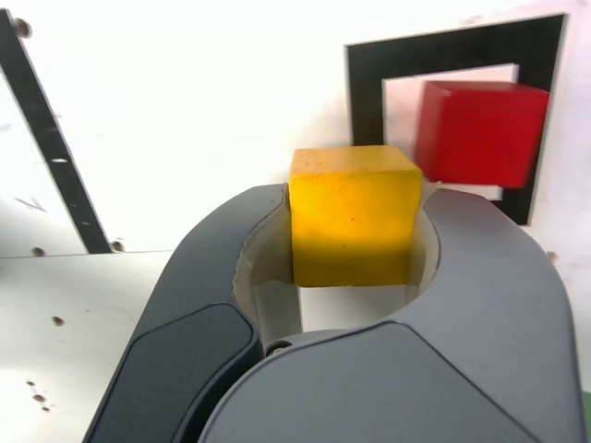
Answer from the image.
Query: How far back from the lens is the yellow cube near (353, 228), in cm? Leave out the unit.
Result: 10.6
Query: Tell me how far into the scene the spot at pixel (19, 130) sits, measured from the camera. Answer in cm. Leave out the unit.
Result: 21.7
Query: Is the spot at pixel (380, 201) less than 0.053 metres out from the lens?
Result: No.
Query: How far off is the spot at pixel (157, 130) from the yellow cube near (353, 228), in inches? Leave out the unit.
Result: 5.9
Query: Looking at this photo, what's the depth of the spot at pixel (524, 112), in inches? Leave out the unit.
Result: 5.5
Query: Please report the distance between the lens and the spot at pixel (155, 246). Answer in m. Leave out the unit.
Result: 0.245
